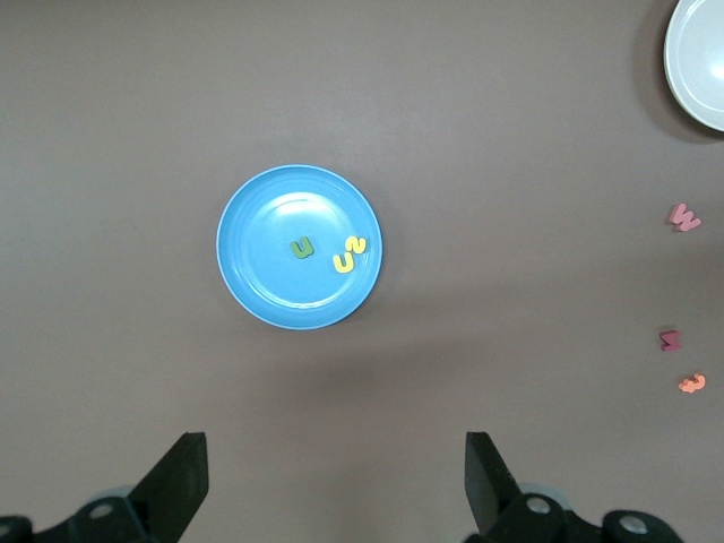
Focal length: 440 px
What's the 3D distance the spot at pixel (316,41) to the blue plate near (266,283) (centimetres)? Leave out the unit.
29.4
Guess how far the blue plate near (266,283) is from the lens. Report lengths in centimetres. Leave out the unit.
54.6
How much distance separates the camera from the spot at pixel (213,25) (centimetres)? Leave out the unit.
50.8
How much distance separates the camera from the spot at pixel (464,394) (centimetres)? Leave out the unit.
57.7
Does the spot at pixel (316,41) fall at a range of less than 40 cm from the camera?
No
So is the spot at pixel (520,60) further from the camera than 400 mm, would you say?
Yes
